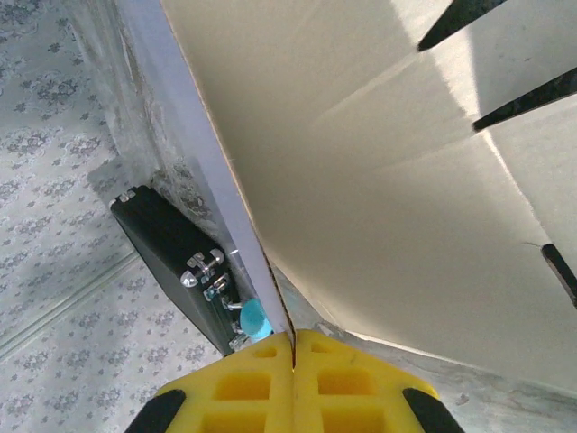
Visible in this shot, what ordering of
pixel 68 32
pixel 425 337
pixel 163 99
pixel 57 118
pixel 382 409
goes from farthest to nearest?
pixel 57 118 > pixel 68 32 > pixel 163 99 > pixel 425 337 > pixel 382 409

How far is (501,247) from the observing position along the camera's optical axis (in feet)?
0.518

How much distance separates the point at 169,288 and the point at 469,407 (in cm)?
47.9

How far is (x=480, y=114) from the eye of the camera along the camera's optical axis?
0.126 meters

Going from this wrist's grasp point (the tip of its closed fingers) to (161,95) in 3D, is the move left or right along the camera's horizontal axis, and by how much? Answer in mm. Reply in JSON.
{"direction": "left", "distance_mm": 114}

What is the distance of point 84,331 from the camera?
833mm

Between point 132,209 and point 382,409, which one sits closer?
point 382,409

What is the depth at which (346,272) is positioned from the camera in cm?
28.0

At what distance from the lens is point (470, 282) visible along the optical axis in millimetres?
187

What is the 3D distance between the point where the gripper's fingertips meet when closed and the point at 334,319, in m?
0.267

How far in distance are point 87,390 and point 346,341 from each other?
2.357 feet

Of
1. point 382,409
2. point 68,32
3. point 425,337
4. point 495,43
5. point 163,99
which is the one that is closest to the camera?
point 382,409

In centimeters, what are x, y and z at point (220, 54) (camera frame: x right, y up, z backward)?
(-4.4, 10.3, -22.2)

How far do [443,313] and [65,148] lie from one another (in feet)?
1.810

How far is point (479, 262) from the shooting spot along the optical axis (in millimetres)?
174

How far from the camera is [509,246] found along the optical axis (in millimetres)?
154

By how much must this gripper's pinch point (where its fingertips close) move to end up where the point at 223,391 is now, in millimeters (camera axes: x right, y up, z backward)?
(-15, 0, 22)

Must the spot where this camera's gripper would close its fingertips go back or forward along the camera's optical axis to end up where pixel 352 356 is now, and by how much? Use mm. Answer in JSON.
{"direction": "back", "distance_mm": 18}

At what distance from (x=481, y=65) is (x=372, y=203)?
10.1 cm

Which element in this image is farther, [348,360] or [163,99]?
[163,99]

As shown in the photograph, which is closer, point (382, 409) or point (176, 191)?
point (382, 409)

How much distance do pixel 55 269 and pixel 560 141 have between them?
2.814 ft

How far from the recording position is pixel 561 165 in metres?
0.116

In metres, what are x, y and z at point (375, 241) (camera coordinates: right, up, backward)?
(0.055, -0.016, -0.226)

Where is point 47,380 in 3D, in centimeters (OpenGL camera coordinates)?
(-54.1, -36.4, -77.7)

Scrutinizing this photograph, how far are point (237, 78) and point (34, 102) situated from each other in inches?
14.09

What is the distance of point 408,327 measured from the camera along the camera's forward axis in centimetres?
25.9
